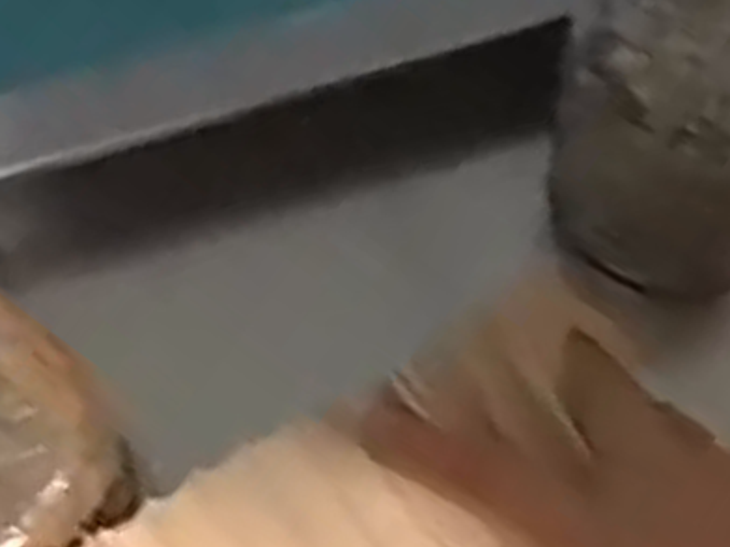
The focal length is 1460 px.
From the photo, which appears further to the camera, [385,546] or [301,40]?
[301,40]

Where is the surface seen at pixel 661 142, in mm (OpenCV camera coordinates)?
(91, -40, 440)

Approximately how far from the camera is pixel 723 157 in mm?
439

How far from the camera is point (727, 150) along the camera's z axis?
0.440 m

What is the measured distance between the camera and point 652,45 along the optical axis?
0.454m

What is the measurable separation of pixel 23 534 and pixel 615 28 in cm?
23.1

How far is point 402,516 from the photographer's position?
436 millimetres

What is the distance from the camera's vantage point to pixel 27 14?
204.7 centimetres

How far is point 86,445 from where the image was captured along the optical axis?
43.4cm

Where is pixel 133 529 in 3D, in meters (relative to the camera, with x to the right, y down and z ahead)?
(-0.066, 0.073, 0.432)

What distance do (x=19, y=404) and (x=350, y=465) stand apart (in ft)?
0.317

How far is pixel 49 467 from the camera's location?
425 mm

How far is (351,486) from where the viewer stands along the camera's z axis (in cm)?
44.2

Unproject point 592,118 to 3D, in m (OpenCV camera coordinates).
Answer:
(0.073, -0.049, 0.460)

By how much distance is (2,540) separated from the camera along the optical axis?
1.359 ft

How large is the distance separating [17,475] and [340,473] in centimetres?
9.2

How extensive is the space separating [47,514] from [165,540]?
3.4 centimetres

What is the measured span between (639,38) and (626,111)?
2.7cm

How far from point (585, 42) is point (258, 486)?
172 millimetres
